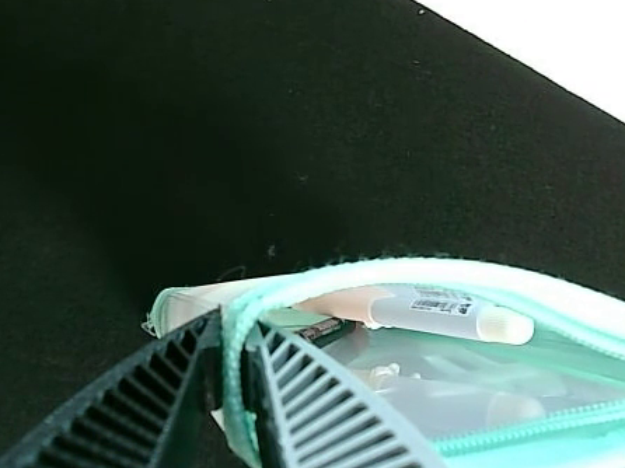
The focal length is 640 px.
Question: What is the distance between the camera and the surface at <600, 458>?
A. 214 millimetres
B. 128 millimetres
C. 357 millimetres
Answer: B.

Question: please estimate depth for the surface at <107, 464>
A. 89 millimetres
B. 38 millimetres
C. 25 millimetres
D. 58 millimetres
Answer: A.

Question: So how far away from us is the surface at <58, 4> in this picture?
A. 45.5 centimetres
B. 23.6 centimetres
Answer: B.

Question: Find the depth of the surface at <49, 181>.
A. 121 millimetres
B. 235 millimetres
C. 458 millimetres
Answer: B.

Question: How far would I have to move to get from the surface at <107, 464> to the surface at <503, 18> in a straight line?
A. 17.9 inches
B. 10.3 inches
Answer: B.

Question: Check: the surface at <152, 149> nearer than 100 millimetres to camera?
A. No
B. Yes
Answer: A.

